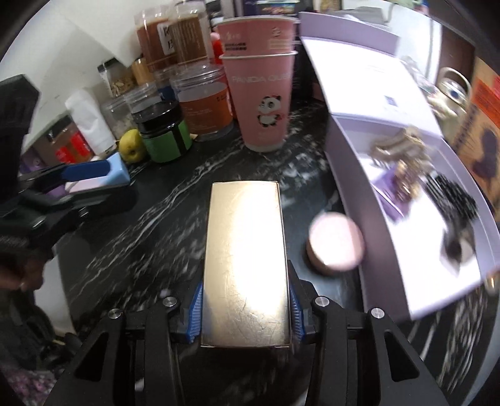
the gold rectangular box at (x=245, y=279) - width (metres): 0.04
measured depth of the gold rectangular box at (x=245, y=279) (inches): 4
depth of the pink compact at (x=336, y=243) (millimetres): 142
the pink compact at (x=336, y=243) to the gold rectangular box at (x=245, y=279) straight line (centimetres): 9
